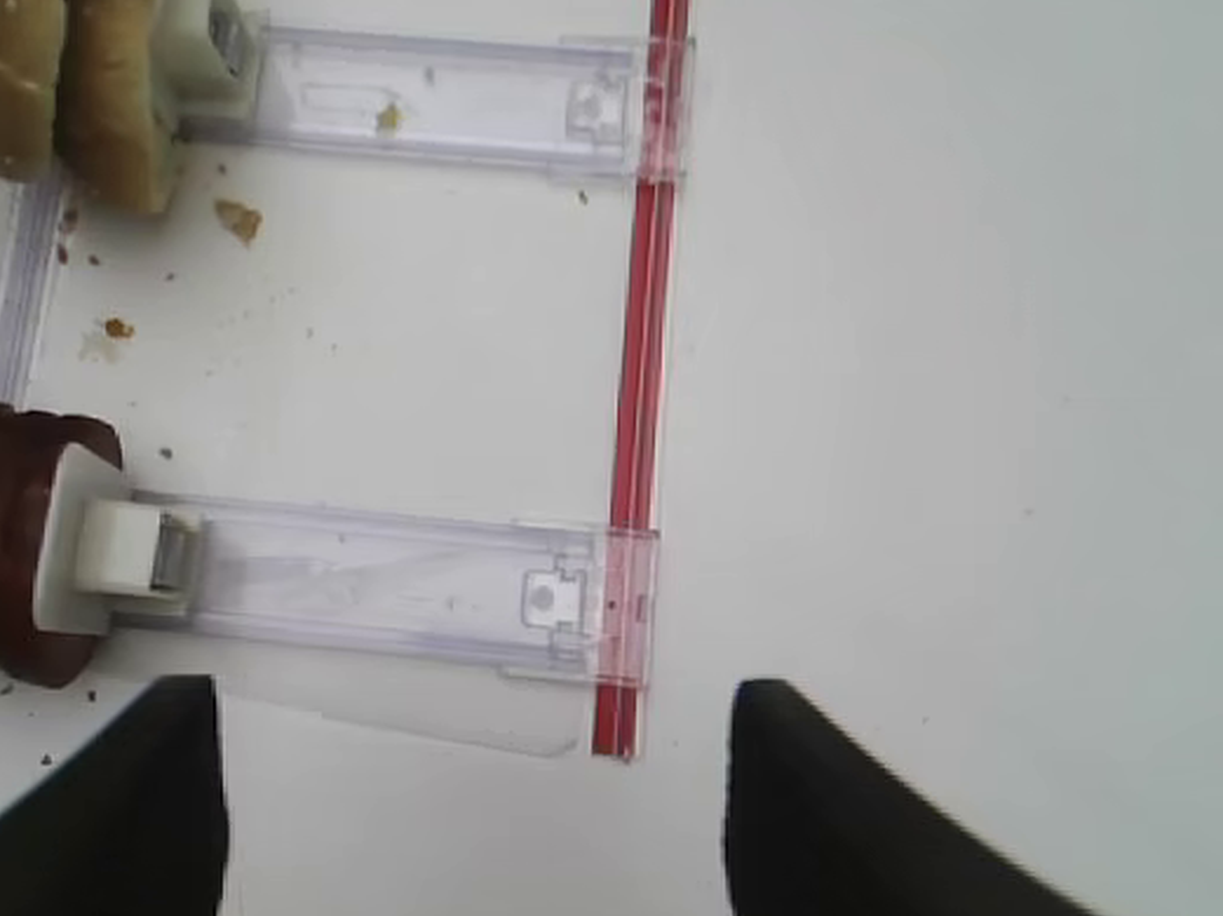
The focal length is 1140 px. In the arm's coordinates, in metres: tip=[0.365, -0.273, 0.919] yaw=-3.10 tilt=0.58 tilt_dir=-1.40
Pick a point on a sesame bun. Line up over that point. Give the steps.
Sesame bun: at (52, 29)
Going straight down, the gripper lands at: (528, 716)
Error right in the picture ≈ -0.089 m
Error up in the picture ≈ 0.132 m
Picture right, in the arm's axes = (cos(yaw), sin(yaw)) = (cos(-3.10), sin(-3.10)) = (-0.999, -0.042)
Picture up, in the arm's axes = (-sin(yaw), cos(yaw)) = (0.042, -0.999)
Move = error right × picture right + error up × picture up = -0.089 × (-0.999, -0.042) + 0.132 × (0.042, -0.999) = (0.094, -0.128) m
Goal = tip + move = (0.365, -0.273) + (0.094, -0.128) = (0.459, -0.401) m
Distance to move = √(0.094² + (-0.128)²) = 0.159 m
Lined up before the move (within 0.02 m)? 0.159 ≥ 0.02, so no
